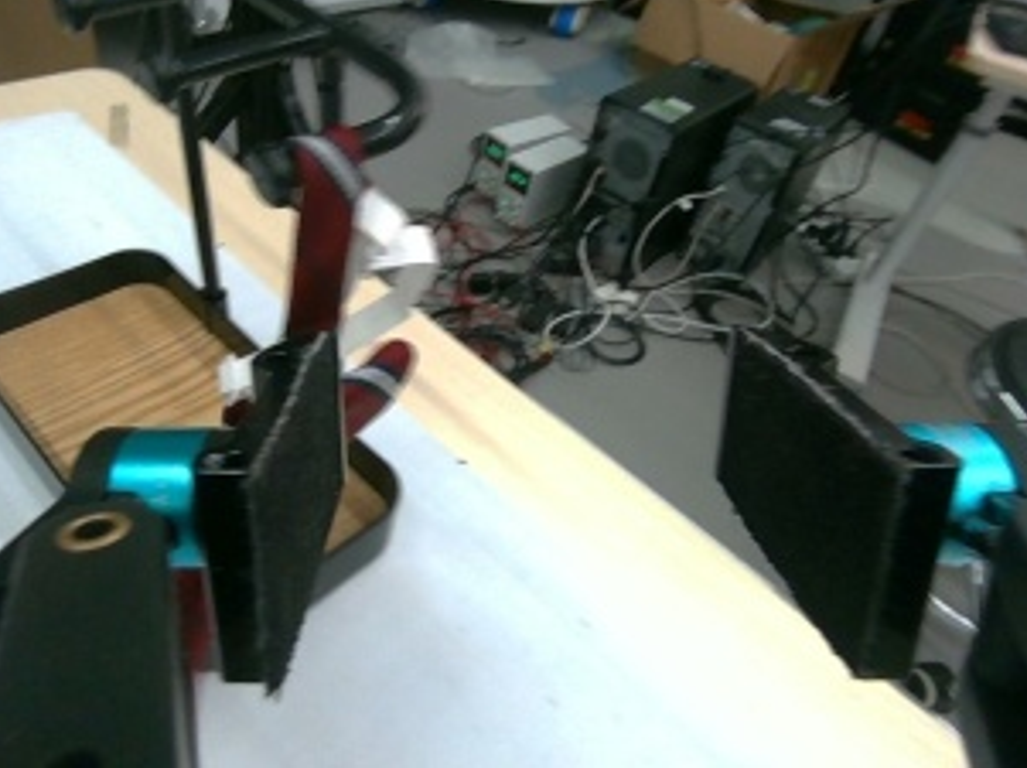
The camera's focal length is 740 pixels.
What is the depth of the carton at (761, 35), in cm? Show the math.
Actual size ≈ 66.3 cm
Edges: (644, 9), (848, 54)
Size in the image = √((848 - 644)² + (54 - 9)²) = 209 px
Distance = focal length × actual size / size in the image = 740 × 66.3 / 209 = 234.7 cm
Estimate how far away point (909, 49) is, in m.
2.26
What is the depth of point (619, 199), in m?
1.51
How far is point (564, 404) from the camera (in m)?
1.32
